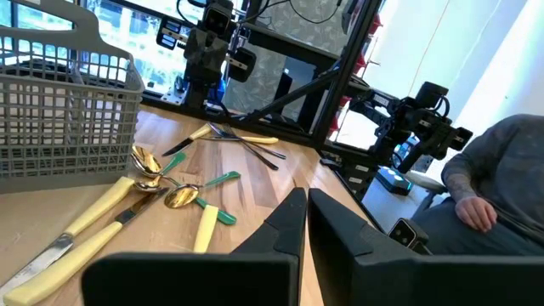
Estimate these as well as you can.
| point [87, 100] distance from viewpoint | 329 mm |
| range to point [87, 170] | 353 mm |
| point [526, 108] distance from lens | 2460 mm |
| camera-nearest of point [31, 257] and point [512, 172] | point [31, 257] |
